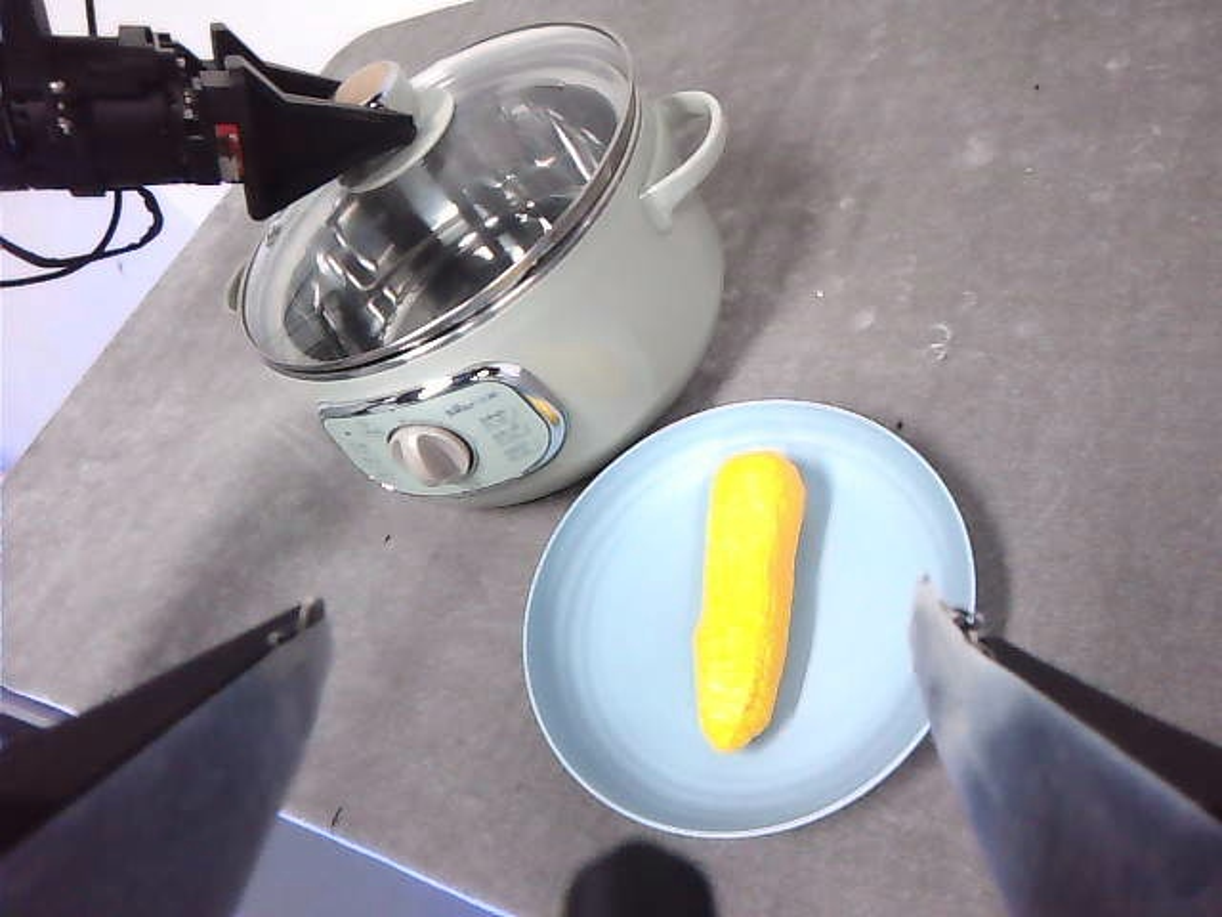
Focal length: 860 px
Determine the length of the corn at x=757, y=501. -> 12.7 centimetres
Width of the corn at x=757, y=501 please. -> 3.5 centimetres
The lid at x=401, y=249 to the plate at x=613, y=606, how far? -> 26.4 centimetres
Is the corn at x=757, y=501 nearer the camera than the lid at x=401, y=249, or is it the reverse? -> The corn
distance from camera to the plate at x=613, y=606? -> 40.9 centimetres
